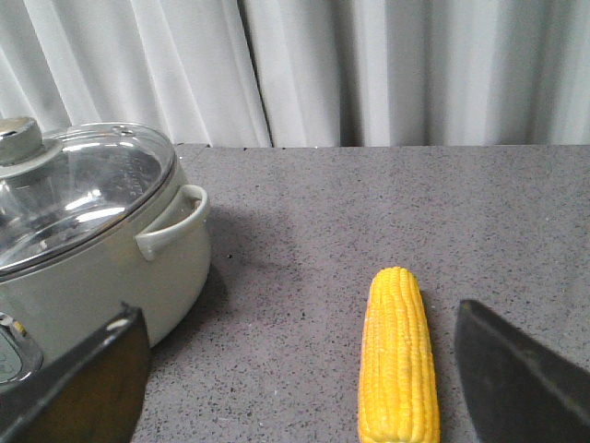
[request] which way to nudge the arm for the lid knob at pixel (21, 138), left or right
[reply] Left
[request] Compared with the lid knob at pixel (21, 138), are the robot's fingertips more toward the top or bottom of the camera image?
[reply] Bottom
